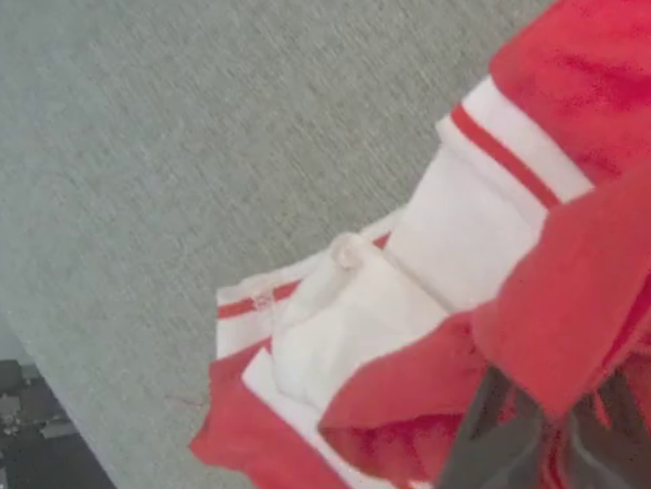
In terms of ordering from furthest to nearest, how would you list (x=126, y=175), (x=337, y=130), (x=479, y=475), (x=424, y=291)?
(x=126, y=175) > (x=337, y=130) > (x=424, y=291) > (x=479, y=475)

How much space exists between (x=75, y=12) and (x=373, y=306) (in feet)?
0.47

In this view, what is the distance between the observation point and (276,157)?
0.19 m

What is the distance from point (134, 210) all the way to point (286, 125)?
0.175 ft

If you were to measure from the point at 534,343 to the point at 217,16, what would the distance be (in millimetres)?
149

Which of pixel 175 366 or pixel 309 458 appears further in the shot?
pixel 175 366

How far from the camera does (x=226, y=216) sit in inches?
7.56

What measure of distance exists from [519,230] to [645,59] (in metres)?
0.04

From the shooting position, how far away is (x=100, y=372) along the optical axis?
8.42 inches

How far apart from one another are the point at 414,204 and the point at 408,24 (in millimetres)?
57

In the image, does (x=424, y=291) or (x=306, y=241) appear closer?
(x=424, y=291)

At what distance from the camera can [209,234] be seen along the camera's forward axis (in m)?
0.19

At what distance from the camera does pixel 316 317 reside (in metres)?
0.15

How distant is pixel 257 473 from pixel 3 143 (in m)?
0.14

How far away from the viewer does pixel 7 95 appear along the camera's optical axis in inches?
9.38

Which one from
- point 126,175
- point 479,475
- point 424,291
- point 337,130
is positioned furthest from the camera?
point 126,175

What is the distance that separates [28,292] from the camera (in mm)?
231

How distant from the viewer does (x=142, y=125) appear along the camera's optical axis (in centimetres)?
20.9

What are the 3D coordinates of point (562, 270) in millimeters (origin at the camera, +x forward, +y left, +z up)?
(88, -33, -4)

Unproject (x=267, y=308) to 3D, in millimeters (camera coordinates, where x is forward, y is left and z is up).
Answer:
(175, 14, -16)

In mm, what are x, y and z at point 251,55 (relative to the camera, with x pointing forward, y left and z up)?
(193, 19, 51)

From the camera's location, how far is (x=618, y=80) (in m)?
0.12

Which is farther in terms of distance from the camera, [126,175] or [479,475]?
[126,175]
